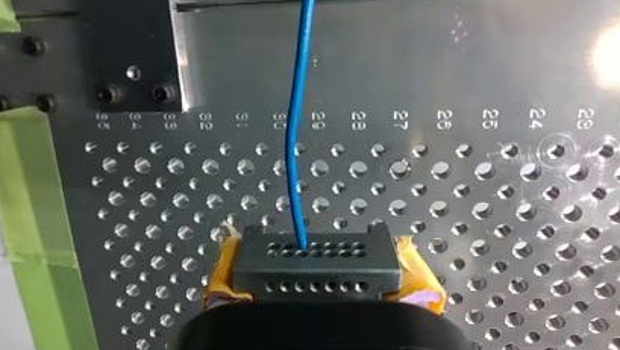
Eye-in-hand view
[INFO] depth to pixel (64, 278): 29 cm.
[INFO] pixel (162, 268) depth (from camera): 27 cm.
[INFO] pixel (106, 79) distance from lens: 24 cm.
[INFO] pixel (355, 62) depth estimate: 22 cm.
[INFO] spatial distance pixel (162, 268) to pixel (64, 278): 7 cm.
